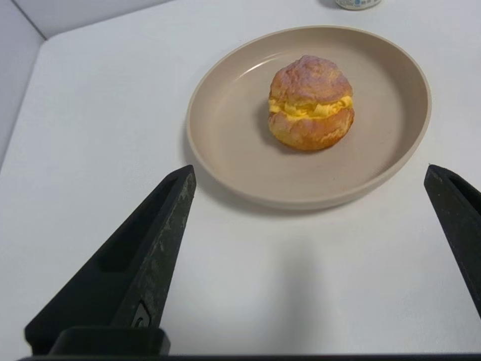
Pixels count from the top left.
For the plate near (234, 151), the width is 0.201 metres.
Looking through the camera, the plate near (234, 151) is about 0.294 metres away.
